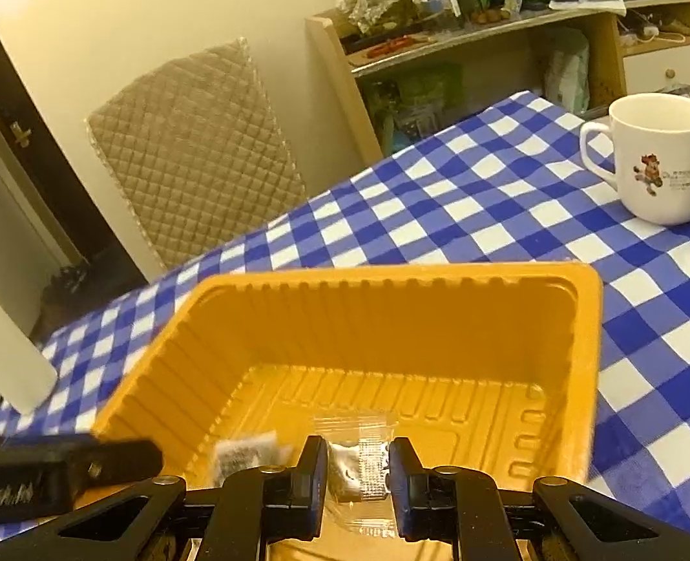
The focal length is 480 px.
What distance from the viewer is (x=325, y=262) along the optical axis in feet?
1.422

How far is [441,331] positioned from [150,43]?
3.802 ft

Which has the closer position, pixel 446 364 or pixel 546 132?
pixel 446 364

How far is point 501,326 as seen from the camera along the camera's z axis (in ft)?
0.814

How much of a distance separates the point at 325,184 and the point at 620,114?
1.082 meters

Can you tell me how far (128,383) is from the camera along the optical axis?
289 mm

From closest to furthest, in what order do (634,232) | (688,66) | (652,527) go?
(652,527)
(634,232)
(688,66)

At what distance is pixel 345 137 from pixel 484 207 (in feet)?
3.122

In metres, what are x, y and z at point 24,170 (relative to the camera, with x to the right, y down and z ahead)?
(-2.079, -0.774, 2.590)

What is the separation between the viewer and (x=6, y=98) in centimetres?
234.8

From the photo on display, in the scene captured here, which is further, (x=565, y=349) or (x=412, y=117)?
(x=412, y=117)

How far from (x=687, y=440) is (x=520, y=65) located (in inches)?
50.97

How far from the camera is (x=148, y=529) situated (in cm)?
6.6

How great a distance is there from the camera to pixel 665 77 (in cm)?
88.4

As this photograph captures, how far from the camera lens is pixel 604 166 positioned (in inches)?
15.60

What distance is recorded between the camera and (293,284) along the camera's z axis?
0.307 m

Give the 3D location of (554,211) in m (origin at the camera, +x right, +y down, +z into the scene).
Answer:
(0.171, -0.060, 0.370)

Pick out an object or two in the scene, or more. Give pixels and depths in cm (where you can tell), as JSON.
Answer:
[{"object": "white mug", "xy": [659, 163], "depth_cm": 28.0}, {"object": "small clear-wrapped dark snack", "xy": [358, 470]}]
